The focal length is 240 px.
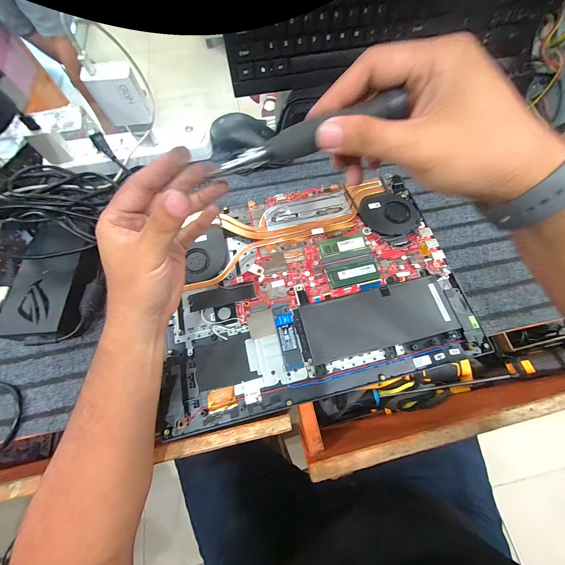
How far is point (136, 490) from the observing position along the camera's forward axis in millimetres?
229

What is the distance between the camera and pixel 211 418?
0.886ft

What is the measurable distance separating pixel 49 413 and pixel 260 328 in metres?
0.263

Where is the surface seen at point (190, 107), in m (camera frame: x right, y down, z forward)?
(-0.161, -0.306, 0.421)

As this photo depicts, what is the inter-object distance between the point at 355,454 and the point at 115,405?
0.250 m

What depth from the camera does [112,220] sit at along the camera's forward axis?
19.2 centimetres

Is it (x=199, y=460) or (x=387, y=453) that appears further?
(x=199, y=460)

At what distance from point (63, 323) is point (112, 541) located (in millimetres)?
221

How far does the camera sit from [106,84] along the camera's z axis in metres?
0.296

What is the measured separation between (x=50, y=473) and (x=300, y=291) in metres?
0.287

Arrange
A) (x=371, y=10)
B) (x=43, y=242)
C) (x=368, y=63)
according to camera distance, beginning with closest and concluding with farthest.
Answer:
1. (x=368, y=63)
2. (x=371, y=10)
3. (x=43, y=242)

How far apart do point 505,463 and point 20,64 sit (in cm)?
281.7

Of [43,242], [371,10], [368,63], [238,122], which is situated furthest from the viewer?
[238,122]

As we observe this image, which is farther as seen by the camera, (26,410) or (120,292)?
(26,410)

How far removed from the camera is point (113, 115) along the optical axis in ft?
1.088

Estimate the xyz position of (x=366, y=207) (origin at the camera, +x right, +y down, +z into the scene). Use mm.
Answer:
(126, -112, 361)

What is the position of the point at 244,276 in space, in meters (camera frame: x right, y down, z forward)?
(-0.051, -0.008, 0.326)

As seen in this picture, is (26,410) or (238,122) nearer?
(26,410)

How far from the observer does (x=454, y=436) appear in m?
0.274

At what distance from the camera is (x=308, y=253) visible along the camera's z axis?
0.336 meters

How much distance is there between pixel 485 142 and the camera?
0.131 metres

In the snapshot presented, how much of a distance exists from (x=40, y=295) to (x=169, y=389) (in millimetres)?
202

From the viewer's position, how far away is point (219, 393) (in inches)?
10.95
